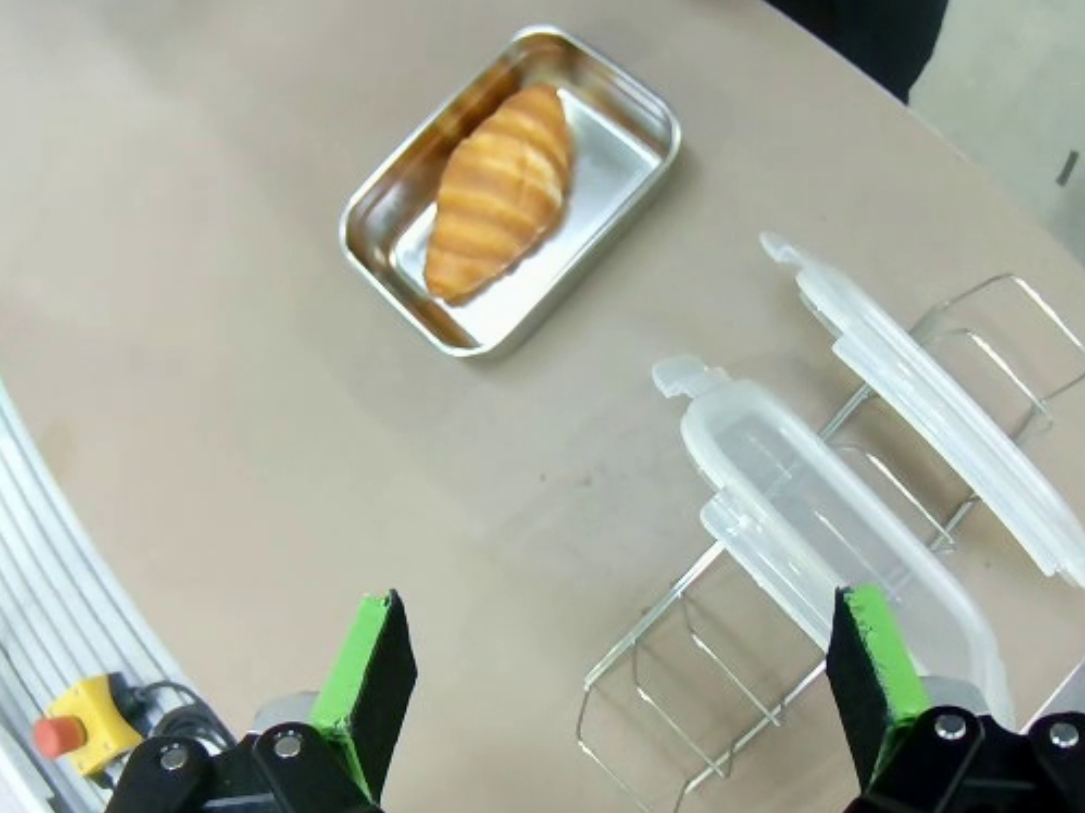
Prompt: Pushing the lid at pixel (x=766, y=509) rightward: does that bring it nearer the image centre? Answer in JSON.
Response: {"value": "no"}

Prompt: If they were matching objects, which would take up fewer pixels in this wrist-camera shot, the croissant or the lid? Answer in JSON.
Response: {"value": "the croissant"}

Prompt: Using top-left origin pixel coordinates, which of the lid or the croissant has the minimum vertical coordinate? Answer in JSON.
Response: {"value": "the croissant"}

Prompt: With x set to the croissant's center column, would img[:, x:] contain the lid's center? Answer in JSON.
Response: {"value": "yes"}

